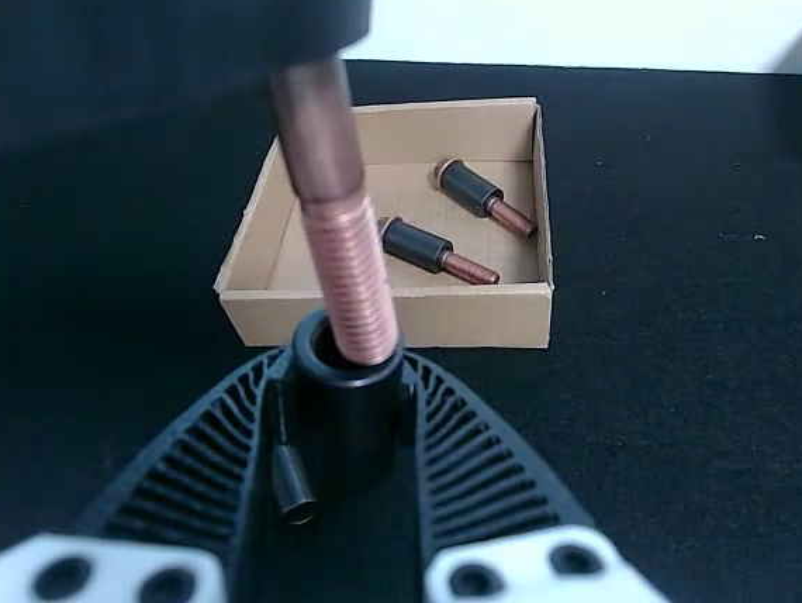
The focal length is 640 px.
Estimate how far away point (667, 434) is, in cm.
26.2
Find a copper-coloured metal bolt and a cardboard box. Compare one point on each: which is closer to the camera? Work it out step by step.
Copper-coloured metal bolt: pixel (407, 243), depth ≈ 32.6 cm
Cardboard box: pixel (273, 258), depth ≈ 36.0 cm
Comparison: 32.6 < 36.0
Closer: copper-coloured metal bolt
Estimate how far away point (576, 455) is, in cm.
26.2
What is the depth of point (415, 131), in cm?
38.6
